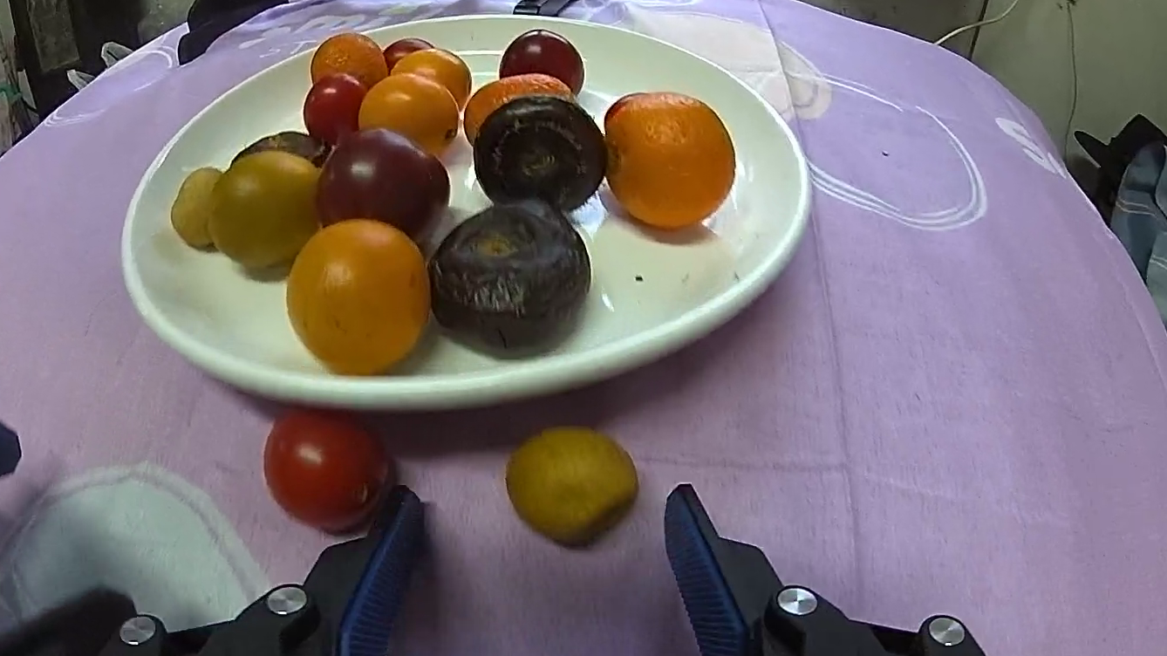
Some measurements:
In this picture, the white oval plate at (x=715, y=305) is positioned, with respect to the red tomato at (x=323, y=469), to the right.
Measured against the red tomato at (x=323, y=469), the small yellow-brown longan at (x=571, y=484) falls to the right in the image.
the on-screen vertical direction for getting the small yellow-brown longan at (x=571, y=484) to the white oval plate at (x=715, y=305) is up
